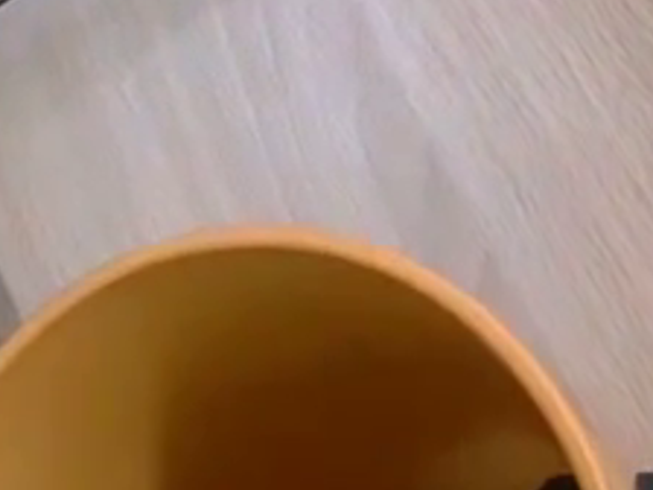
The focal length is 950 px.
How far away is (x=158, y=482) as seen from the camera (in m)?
0.143

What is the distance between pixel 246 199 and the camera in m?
0.258

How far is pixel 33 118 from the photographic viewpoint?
0.291 metres

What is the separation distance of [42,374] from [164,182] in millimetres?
150

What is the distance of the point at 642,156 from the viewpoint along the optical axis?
0.723ft

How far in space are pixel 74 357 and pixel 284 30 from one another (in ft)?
0.523

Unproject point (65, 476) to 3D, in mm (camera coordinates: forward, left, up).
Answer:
(132, 34, -31)

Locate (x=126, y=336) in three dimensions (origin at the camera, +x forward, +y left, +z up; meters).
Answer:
(0.127, 0.025, -0.012)

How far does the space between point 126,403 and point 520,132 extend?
0.439 ft

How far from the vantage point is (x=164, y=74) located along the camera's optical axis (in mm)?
277

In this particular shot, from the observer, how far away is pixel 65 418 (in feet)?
0.422

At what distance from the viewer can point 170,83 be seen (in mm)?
276

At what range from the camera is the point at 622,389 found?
0.208 m

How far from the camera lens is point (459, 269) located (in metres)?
0.231

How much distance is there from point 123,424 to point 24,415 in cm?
1.5

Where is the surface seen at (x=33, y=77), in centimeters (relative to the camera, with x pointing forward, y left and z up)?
(29.4, 7.9, 4.6)

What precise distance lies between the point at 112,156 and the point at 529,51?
0.117 m
